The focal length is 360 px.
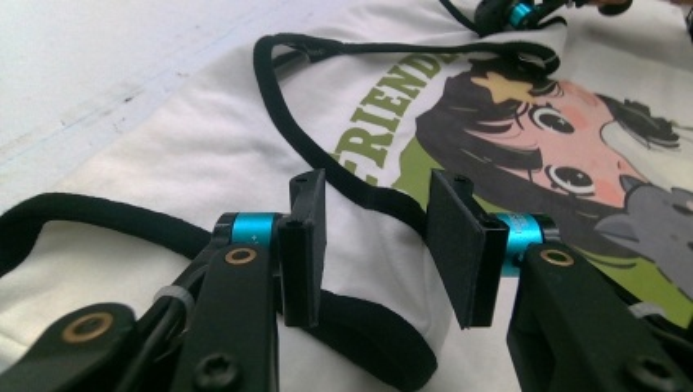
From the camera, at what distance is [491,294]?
3.16 inches

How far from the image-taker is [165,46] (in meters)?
0.215

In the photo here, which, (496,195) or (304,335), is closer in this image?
(304,335)

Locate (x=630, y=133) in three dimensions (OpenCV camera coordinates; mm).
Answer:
(165, -37, 204)

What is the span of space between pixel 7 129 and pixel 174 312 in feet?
0.527

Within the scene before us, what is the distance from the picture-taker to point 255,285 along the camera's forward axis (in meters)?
0.062

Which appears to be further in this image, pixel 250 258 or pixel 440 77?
pixel 440 77

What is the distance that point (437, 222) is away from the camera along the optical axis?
0.355 ft

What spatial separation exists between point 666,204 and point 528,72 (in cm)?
11.4

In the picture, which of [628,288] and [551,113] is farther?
[551,113]

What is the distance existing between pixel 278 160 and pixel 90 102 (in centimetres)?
10.4

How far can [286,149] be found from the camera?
0.519ft

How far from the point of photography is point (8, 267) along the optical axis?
4.45 inches

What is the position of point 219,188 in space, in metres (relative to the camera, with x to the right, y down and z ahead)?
(-0.052, -0.003, 0.146)

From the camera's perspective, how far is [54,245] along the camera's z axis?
0.119 metres

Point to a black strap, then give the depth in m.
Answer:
(285,106), 0.161 m

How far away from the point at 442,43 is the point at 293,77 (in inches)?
4.37

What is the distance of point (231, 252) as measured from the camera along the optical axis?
0.072 m
